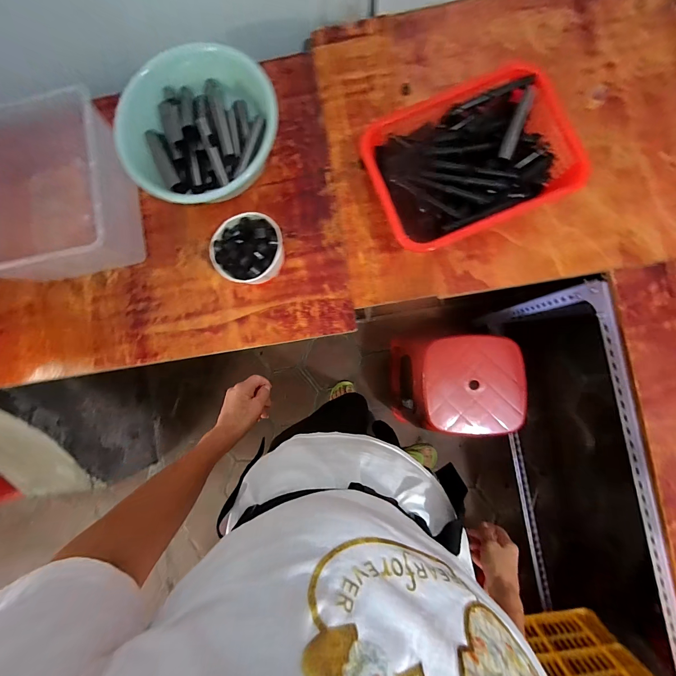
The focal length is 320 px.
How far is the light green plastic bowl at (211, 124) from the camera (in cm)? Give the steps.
Opposite edges: (113, 122), (278, 122)
Real size: about 32.5 cm
Apparent size = 278 - 113 = 165 px
Distance from the camera = focal length * real size / apparent size = 320 * 32.5 / 165 = 63.0 cm
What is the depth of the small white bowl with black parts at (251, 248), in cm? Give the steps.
Opposite edges: (209, 248), (283, 248)
Real size: about 14.4 cm
Apparent size = 283 - 209 = 74 px
Distance from the camera = focal length * real size / apparent size = 320 * 14.4 / 74 = 62.3 cm
